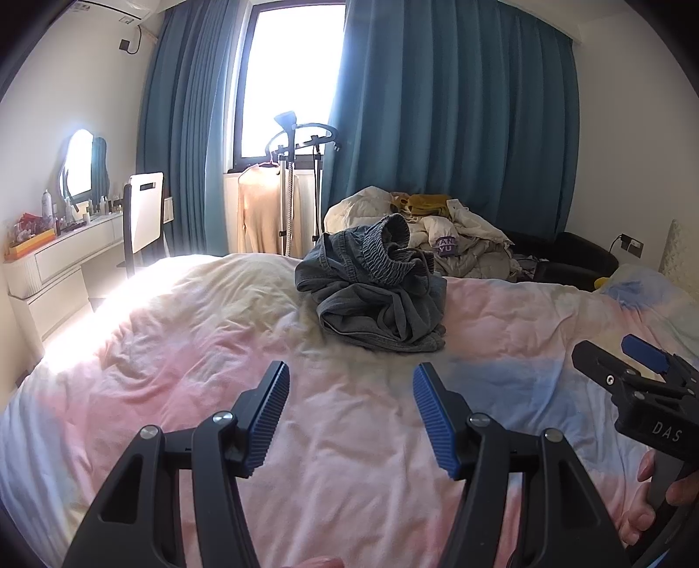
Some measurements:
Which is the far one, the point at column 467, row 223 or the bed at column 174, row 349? The point at column 467, row 223
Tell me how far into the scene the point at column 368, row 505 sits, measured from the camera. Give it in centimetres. 19.0 centimeters
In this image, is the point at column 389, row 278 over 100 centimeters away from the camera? No
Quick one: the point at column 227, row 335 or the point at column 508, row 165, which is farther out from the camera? The point at column 508, row 165
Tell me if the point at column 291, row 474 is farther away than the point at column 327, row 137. No
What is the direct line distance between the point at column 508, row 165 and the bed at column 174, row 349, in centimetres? 182.8 centimeters
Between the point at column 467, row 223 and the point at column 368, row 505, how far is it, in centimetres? 117.8 centimeters
